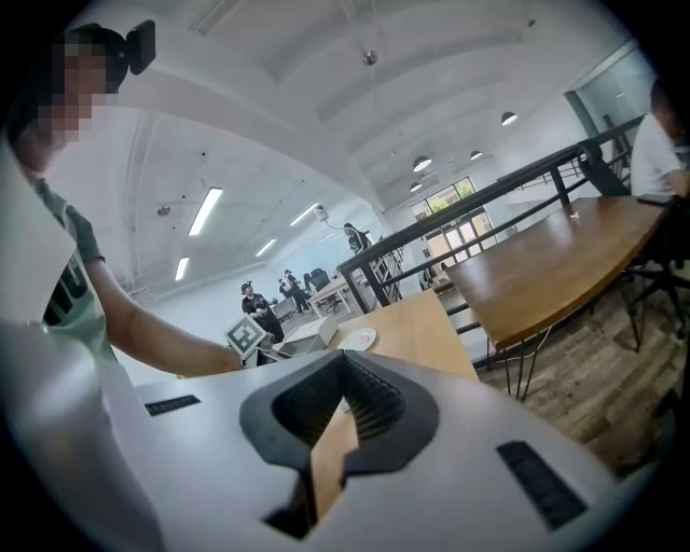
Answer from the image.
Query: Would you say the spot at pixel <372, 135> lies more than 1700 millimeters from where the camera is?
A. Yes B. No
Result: A.
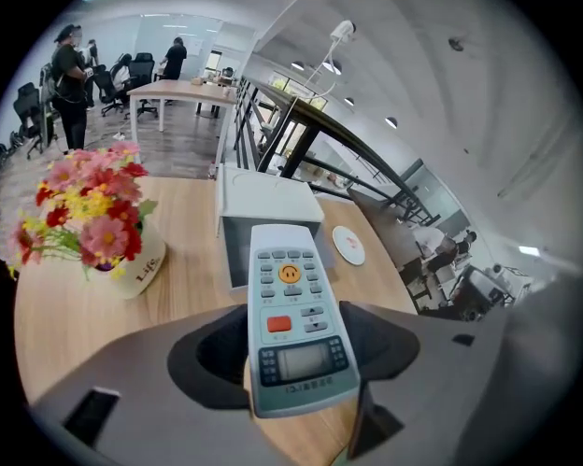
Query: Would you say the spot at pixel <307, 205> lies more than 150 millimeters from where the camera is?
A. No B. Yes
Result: B.
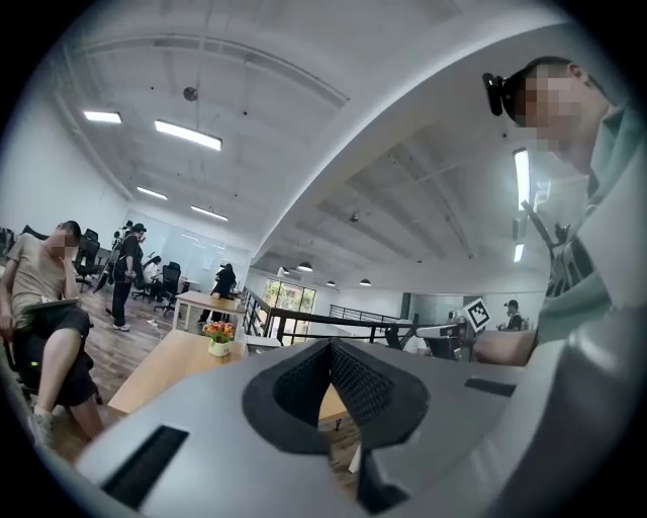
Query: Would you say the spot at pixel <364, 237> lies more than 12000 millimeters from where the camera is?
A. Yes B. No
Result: B.
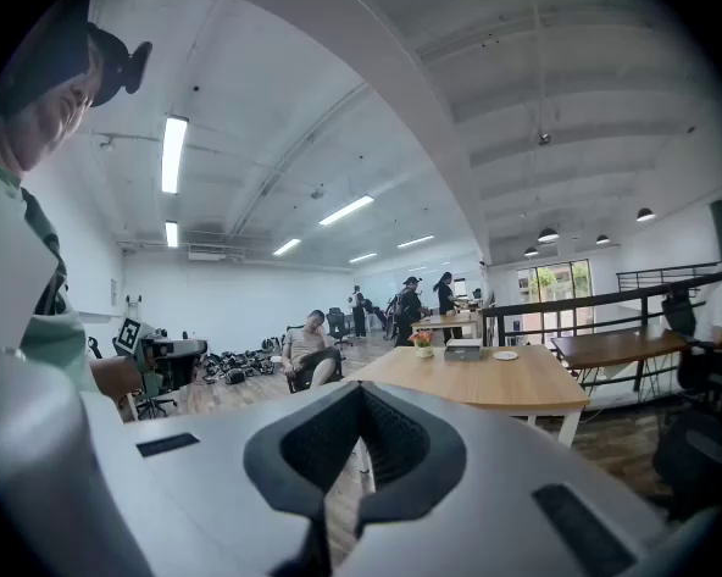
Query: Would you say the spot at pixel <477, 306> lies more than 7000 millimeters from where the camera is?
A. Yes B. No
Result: B.
